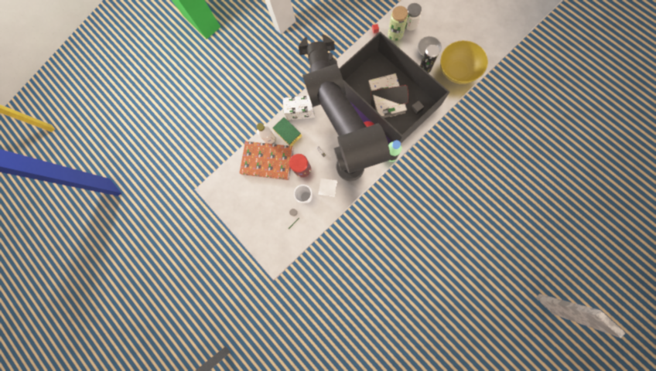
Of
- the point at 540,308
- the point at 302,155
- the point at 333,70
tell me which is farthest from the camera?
the point at 540,308

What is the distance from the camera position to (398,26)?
4.269ft

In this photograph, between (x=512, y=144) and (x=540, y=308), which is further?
(x=512, y=144)

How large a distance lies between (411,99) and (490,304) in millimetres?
1434

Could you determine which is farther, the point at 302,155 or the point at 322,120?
the point at 322,120

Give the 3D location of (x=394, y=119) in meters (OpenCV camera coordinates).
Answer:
(0.284, -0.281, 1.327)

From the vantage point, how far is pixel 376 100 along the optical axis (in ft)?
4.316

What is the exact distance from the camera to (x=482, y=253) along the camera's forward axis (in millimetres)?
2016

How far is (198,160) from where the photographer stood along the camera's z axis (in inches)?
89.84

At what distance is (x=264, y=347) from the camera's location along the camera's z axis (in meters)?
2.012

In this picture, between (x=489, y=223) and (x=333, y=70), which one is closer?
(x=333, y=70)

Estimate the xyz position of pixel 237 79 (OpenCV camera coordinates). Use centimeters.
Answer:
(-69.0, -80.2, 237.7)

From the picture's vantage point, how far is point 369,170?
1299 mm

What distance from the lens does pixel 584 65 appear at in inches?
86.29

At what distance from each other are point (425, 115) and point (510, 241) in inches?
51.37

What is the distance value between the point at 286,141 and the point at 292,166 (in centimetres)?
15.2

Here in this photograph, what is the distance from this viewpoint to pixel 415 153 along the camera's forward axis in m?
2.169

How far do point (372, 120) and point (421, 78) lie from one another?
0.261 meters

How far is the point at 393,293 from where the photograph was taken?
6.603 ft

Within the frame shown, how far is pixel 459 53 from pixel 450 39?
92 mm

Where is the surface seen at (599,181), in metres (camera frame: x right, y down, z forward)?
(1.769, -0.028, 2.042)

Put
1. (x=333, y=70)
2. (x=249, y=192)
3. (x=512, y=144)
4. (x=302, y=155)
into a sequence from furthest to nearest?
(x=512, y=144), (x=249, y=192), (x=302, y=155), (x=333, y=70)

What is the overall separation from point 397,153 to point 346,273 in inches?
44.21
